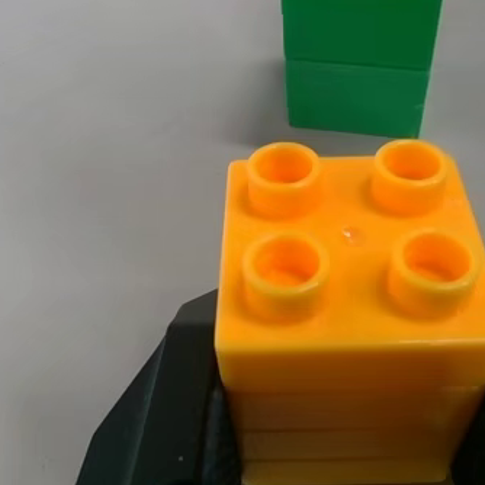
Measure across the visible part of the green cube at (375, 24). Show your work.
Real size ≈ 2.5 cm
Endpoints: (282, 14), (436, 31)
Size in pixels = √((436 - 282)² + (31 - 14)²) = 155 px
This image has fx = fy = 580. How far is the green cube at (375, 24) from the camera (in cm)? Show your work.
Distance = focal length × real size / size in pixels = 580 × 2.5 / 155 = 9.4 cm
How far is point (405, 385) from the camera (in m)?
0.067
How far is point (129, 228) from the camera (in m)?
0.096
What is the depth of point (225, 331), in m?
0.063
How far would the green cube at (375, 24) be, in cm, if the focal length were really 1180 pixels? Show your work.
Distance = focal length × real size / size in pixels = 1180 × 2.5 / 155 = 19.0 cm
